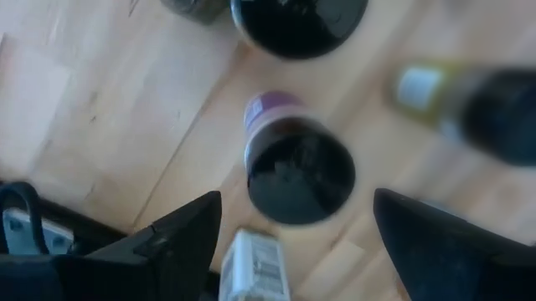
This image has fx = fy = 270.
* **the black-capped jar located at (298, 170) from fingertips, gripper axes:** Right 0.0 inches, up 0.5 inches, back 0.0 inches.
